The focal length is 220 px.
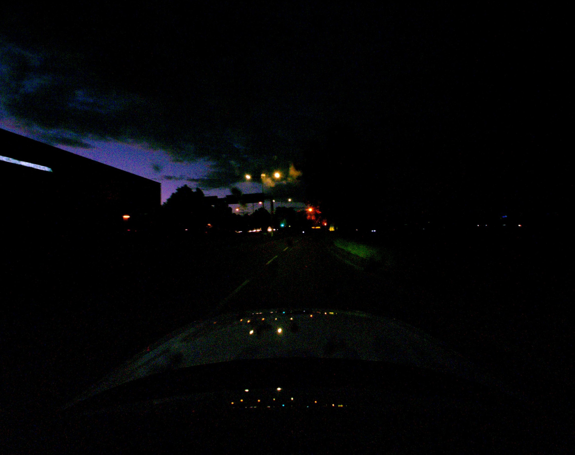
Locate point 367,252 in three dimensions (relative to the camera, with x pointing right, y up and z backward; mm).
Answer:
(3055, -1018, -8636)

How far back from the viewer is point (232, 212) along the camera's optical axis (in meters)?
72.8

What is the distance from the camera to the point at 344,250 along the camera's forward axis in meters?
12.1

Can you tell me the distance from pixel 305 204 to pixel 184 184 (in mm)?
39810

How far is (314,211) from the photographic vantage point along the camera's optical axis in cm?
3324

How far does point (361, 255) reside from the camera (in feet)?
30.9

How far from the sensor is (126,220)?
42.8 metres

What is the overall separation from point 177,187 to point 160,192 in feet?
29.4

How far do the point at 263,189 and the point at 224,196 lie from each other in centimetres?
1272

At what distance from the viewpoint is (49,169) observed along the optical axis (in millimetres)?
34327

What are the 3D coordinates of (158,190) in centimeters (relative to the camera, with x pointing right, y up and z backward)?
(-3776, 1008, -6098)

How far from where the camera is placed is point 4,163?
2911 centimetres

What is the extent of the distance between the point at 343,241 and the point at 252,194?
90.8ft

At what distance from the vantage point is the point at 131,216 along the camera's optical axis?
52.0 meters

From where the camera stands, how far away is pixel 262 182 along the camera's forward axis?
2782 centimetres

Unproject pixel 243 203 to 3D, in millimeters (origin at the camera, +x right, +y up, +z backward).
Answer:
(-8544, 4048, -38202)
